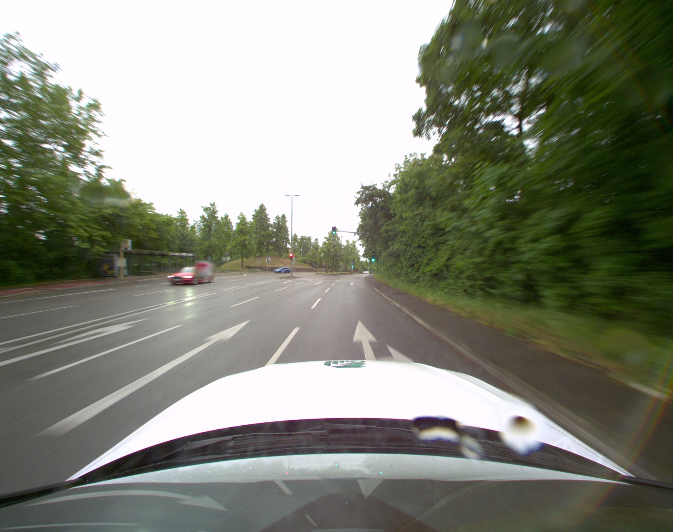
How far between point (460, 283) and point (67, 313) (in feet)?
43.3

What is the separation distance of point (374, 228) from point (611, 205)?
17.9 m

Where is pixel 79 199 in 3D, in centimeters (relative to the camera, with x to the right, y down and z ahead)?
(-2074, -508, 1994)

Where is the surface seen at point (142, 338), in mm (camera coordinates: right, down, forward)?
(-4273, 1573, 5425)

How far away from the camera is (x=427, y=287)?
467 inches

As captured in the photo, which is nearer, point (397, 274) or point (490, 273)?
point (490, 273)

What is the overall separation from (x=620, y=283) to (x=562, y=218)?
1.66 metres

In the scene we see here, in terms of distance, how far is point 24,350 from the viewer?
15.2 ft

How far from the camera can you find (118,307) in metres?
9.21

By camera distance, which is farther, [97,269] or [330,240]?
[330,240]

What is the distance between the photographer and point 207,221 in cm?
4706

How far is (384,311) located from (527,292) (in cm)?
404

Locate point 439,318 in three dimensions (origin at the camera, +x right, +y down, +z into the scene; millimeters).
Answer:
(2630, 1437, 6748)

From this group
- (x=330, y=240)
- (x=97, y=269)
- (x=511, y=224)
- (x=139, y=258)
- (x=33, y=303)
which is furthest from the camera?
(x=330, y=240)

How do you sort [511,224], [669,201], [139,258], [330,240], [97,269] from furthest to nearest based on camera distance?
1. [330,240]
2. [139,258]
3. [97,269]
4. [511,224]
5. [669,201]

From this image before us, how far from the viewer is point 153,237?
26.6 metres

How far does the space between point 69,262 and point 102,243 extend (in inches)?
102

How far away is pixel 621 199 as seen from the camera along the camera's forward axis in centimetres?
413

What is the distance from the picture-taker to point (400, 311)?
8629mm

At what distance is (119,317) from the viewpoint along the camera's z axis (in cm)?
741

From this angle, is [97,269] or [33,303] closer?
[33,303]

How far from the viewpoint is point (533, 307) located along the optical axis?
5498 millimetres

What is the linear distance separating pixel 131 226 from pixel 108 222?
6.39 m
